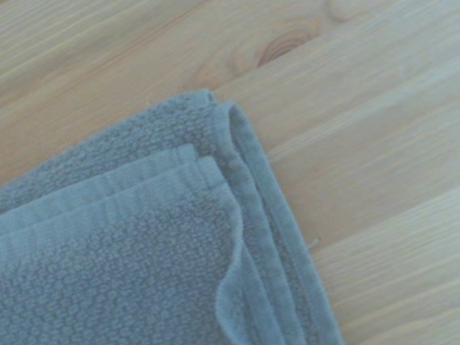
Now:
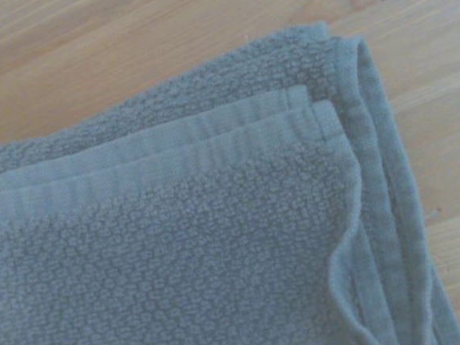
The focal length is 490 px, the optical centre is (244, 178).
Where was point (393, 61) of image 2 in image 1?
[271, 117]
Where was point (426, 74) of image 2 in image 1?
[298, 127]
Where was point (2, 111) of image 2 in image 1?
out of view
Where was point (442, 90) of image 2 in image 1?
[311, 139]
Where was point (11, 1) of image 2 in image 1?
out of view
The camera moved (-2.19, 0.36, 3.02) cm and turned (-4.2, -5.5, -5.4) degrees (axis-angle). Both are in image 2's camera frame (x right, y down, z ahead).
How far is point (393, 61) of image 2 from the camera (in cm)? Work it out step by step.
Match in image 1: (271, 117)
Lens distortion: small
With the camera's turn undone = (271, 117) rotated by (4.2, 5.5, 5.4) degrees = (327, 84)
Parallax in x = 327 − 393 = -66 px
Pixels from centre = 327 − 244 = 83 px
Depth = (focal length × move right − pixels from centre × move ahead) ÷ parallax = (490 × (-2.19) − 83 × 3.02) ÷ (-66) = (-1073.1 − 250.66) ÷ (-66) = -1323.76 ÷ (-66) = 20.1 cm
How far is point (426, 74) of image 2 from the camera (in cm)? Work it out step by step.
Match in image 1: (298, 127)
Lens distortion: small
With the camera's turn undone = (298, 127) rotated by (4.2, 5.5, 5.4) degrees = (353, 97)
Parallax in x = 353 − 426 = -73 px
Pixels from centre = 353 − 244 = 109 px
Depth = (focal length × move right − pixels from centre × move ahead) ÷ parallax = (490 × (-2.19) − 109 × 3.02) ÷ (-73) = (-1073.1 − 329.18) ÷ (-73) = -1402.28 ÷ (-73) = 19.2 cm
